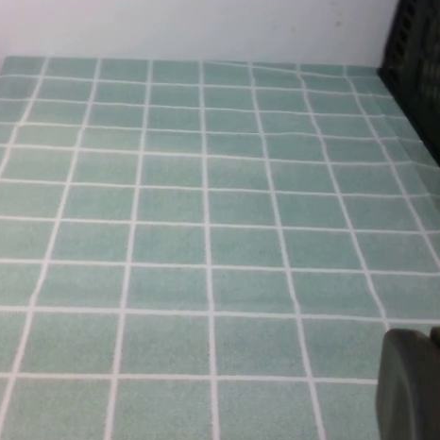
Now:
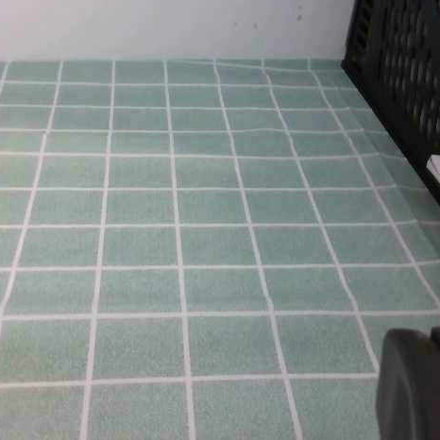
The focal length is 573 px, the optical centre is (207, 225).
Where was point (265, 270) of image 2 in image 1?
[293, 273]
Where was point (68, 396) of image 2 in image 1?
[95, 388]
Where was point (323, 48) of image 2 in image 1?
[360, 55]
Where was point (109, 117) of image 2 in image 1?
[143, 115]
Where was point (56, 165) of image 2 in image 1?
[90, 161]
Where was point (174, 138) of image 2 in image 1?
[206, 138]
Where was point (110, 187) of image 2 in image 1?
[141, 184]
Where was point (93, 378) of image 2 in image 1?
[120, 372]
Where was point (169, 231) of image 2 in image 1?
[198, 231]
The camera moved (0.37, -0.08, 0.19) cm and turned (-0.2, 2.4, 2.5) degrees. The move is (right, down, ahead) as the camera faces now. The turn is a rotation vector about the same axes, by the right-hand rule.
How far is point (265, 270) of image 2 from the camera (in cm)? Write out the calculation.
In image 1: (293, 273)
Lens distortion: small
With the camera's turn undone = (293, 273) rotated by (0.2, -2.4, -2.5) degrees = (271, 267)
Disparity in x = 271 − 265 = 6 px, too small to triangulate
Estimated depth ≈ 34.7 cm
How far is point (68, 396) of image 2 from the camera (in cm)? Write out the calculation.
In image 1: (95, 388)
Lens distortion: small
With the camera's turn undone = (95, 388) rotated by (0.2, -2.4, -2.5) degrees = (77, 393)
Disparity in x = 77 − 68 = 9 px, too small to triangulate
Estimated depth ≈ 27.5 cm
